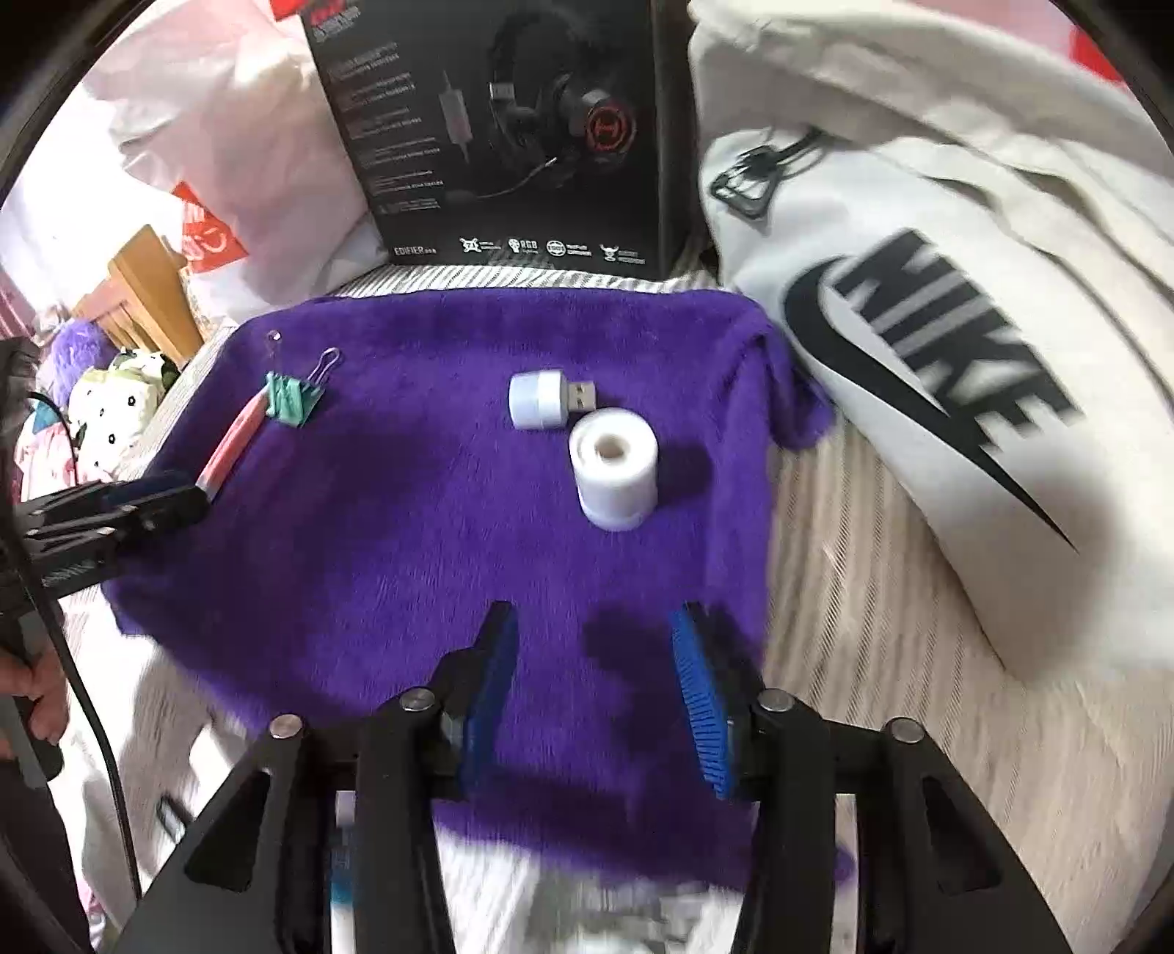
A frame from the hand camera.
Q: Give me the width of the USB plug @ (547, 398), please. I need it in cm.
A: roughly 2.4 cm
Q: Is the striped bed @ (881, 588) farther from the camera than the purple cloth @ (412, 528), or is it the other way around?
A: The purple cloth is the more distant one.
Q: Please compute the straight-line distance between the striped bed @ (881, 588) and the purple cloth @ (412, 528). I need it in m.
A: Estimated: 0.190 m.
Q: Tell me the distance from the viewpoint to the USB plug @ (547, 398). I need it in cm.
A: Depth: 17.4 cm.
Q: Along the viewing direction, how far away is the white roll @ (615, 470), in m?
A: 0.143 m, roughly.
